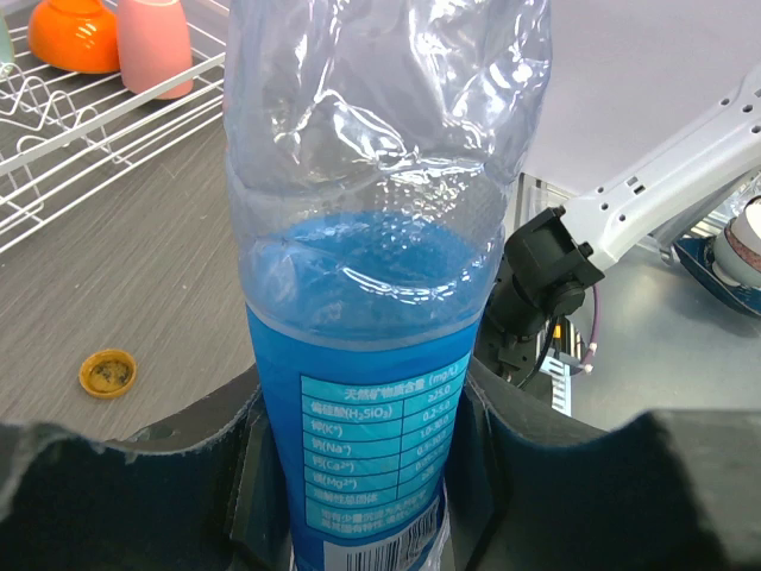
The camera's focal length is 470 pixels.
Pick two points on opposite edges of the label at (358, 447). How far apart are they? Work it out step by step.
Actual size: about 2.8 cm
Edges: (304, 450), (449, 444)
Size in pixels = sqrt((449 - 304)^2 + (450 - 444)^2) = 145 px
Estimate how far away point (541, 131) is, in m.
0.69
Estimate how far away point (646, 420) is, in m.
0.04
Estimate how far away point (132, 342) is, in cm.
40.6
